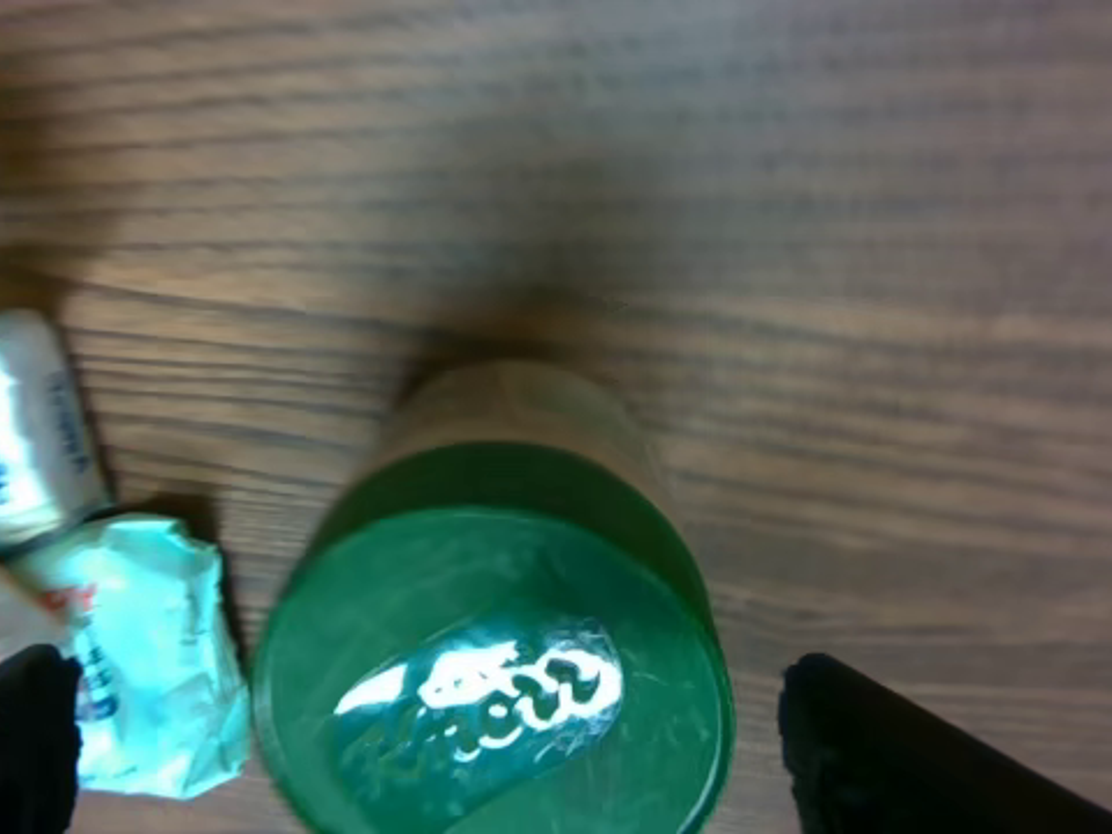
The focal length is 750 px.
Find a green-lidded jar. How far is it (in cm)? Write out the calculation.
Location: (492, 691)
Opposite edges: (283, 597), (705, 597)
Size in pixels = 705 - 283 = 422 px
True size ≈ 5.4 cm
Distance from the camera = focal length × true size / size in pixels = 750 × 5.4 / 422 = 9.6 cm
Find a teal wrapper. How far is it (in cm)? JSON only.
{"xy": [121, 575], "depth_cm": 17.4}
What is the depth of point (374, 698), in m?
0.097
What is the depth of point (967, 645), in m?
0.175
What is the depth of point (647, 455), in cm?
16.7
